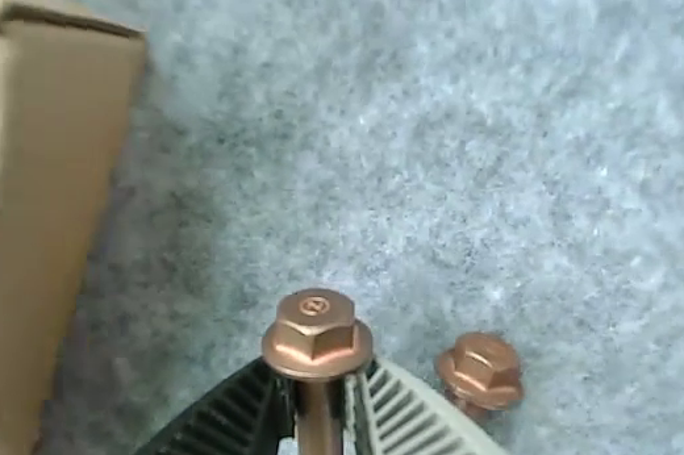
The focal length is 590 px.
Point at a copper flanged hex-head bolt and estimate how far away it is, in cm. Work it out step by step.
Location: (478, 371)
Edges: (461, 335), (499, 409)
Span in the image = √((499 − 461)² + (409 − 335)²) = 83 px
Physical span ≈ 1.8 cm
Depth = focal length × physical span ÷ span in the image = 590 × 1.8 ÷ 83 = 12.8 cm
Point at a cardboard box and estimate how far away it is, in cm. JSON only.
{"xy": [28, 76], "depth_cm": 8.8}
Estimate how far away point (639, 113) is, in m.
0.124
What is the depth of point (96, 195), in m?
0.135
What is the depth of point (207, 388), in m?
0.155
